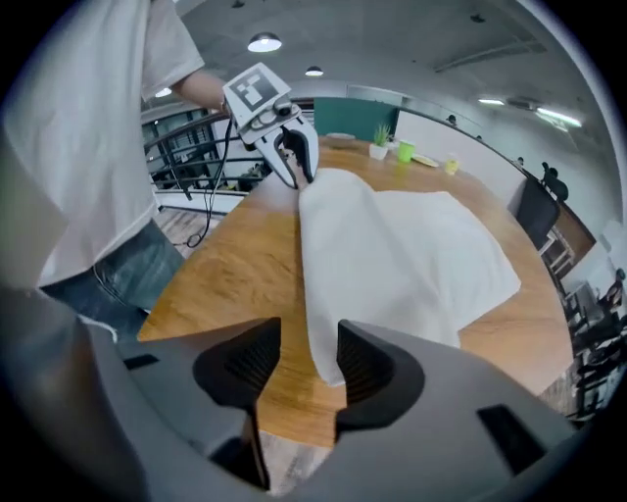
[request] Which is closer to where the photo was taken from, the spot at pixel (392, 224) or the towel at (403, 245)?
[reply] The towel at (403, 245), I think.
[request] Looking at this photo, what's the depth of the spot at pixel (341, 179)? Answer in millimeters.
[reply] The depth is 259 millimeters.
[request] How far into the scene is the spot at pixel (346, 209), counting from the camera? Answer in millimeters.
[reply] About 232 millimeters.
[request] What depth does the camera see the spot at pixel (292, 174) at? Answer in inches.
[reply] Estimated at 9.0 inches.
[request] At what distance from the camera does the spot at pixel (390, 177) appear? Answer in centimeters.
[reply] 35.7 centimeters or so.
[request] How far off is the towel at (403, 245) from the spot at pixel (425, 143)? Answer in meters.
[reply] Around 0.814 meters, point to point.
